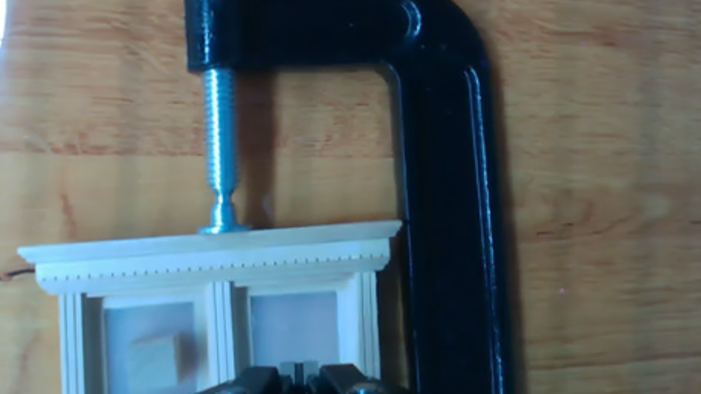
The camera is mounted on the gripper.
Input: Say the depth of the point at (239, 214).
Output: Approximately 12.3in.
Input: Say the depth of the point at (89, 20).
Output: Approximately 12.1in.
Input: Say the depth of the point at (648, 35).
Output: Approximately 13.1in.
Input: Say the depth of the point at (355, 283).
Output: Approximately 12.1in.
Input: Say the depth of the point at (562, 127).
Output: Approximately 12.9in.
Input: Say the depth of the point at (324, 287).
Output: Approximately 12.3in.
